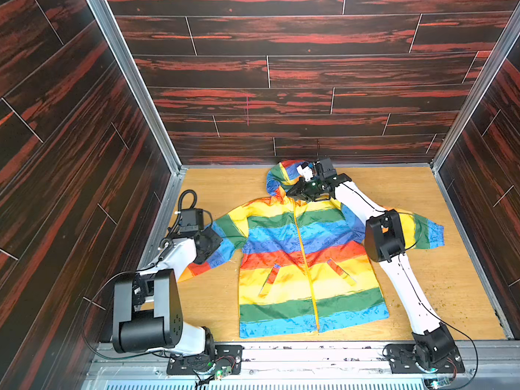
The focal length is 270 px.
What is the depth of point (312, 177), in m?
1.03
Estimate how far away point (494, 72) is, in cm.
89.4
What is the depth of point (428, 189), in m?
1.13
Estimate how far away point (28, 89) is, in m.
0.57
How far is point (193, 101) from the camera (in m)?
0.99
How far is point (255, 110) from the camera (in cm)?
101.6
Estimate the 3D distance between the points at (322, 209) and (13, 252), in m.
0.84
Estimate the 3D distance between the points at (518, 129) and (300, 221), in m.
0.74
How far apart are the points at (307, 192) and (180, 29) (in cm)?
64.3
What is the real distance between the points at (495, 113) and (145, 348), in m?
1.14
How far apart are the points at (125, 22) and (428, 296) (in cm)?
124.9
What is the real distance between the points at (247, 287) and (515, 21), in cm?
112.8
